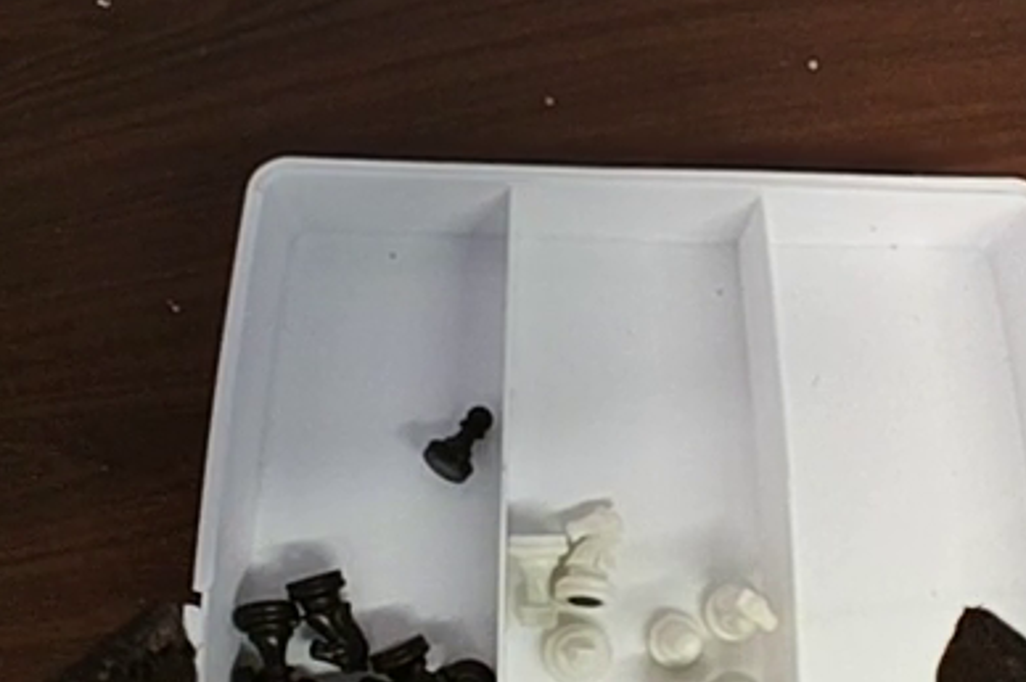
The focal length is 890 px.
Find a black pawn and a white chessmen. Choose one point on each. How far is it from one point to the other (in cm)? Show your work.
Black pawn: pixel (450, 450), depth ~ 25.8 cm
White chessmen: pixel (739, 614), depth ~ 22.7 cm
Difference in the image plane ~ 9.2 cm
Depth difference = 25.8 - 22.7 = 3.1 cm
Distance = sqrt(difference in the image plane**2 + depth difference**2) = sqrt(9.2**2 + 3.1**2) = 9.7 cm
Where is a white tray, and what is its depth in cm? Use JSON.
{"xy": [815, 381], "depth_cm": 28.5}
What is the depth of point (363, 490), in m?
0.260
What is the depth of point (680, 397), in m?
0.279
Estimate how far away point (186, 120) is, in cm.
32.7
